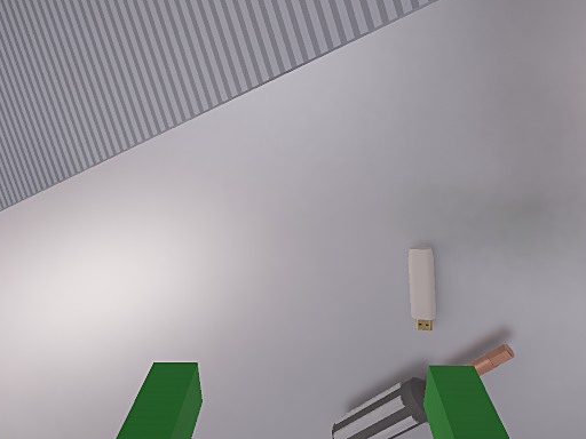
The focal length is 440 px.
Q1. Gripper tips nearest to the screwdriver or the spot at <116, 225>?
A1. the screwdriver

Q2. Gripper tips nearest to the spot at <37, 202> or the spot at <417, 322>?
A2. the spot at <417, 322>

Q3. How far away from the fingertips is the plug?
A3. roughly 11.9 centimetres

